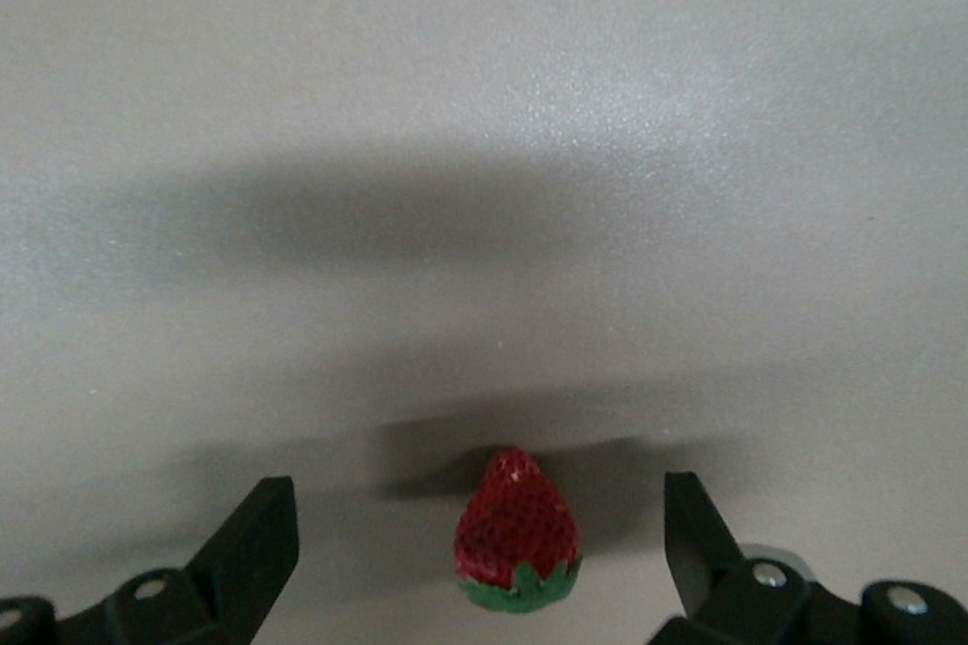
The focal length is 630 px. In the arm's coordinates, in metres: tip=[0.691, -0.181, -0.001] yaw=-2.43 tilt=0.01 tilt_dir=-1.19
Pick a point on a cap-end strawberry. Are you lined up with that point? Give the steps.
Cap-end strawberry: at (531, 592)
Where the gripper would land: (481, 486)
Offset right in the image ≈ 0.012 m
Offset up in the image ≈ -0.017 m
Image right, in the arm's axes = (cos(yaw), sin(yaw)) = (cos(-2.43), sin(-2.43)) = (-0.757, -0.653)
Image up, in the arm's axes = (-sin(yaw), cos(yaw)) = (0.653, -0.757)
Move = offset right × image right + offset up × image up = 0.012 × (-0.757, -0.653) + (-0.017) × (0.653, -0.757) = (-0.020, 0.005) m
Goal = tip + move = (0.691, -0.181) + (-0.020, 0.005) = (0.671, -0.176) m
Distance to move = √((-0.020)² + 0.005²) = 0.021 m
Lined up (within 0.02 m)? 0.021 ≥ 0.02, so no
